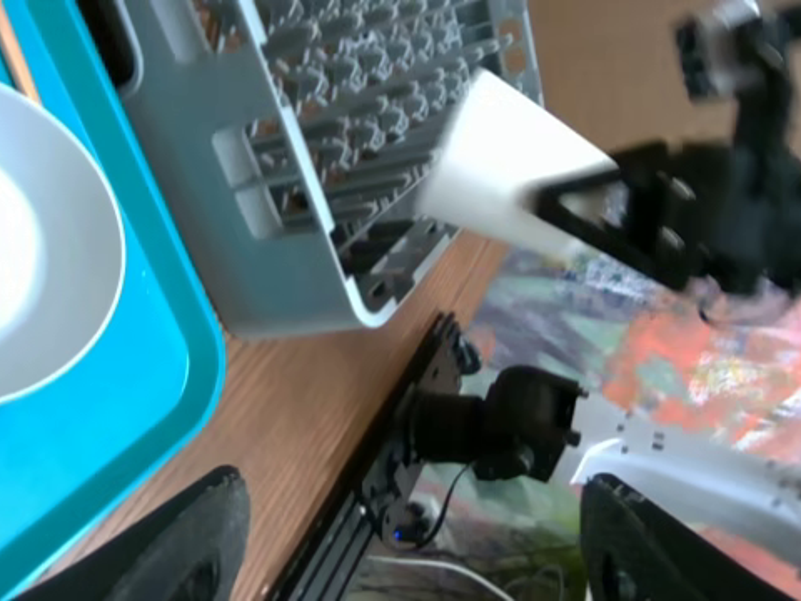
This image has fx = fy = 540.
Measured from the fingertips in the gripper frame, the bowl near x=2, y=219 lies 18.3 centimeters to the left, 0.1 centimeters up and 15.7 centimeters forward.
